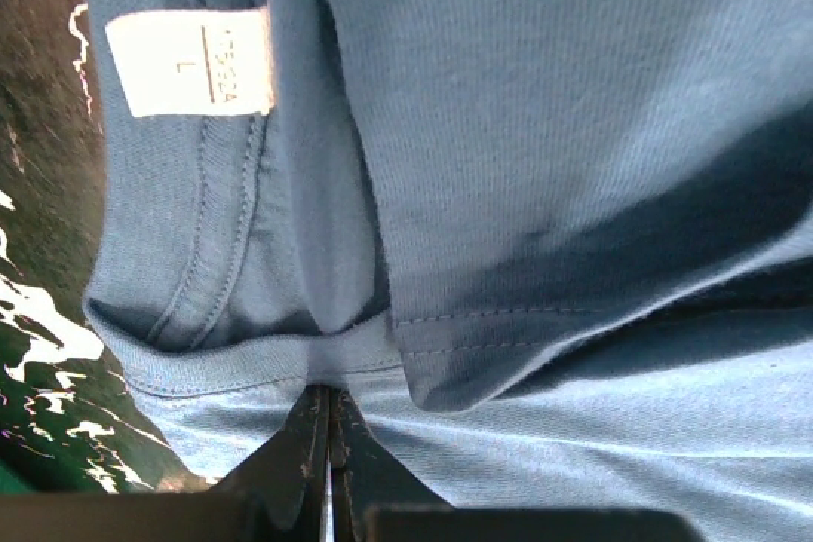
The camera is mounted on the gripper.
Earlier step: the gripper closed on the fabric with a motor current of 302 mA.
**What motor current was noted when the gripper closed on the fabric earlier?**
The motor current noted was 302 mA.

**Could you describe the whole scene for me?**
A blue garment with stitched hems and a pale tag fills most of the view, with part of it folded over. Dark gripper jaws reach in from the bottom edge and meet the fabric. On the left, a glossy dark surface shows bright reflections, with a bit of green in the lower corner.

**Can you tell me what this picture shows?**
A close-up of a folded blue garment with a pale tag, with dark gripper jaws touching the fabric near its edge.

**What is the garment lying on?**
A dark, shiny, marbled surface

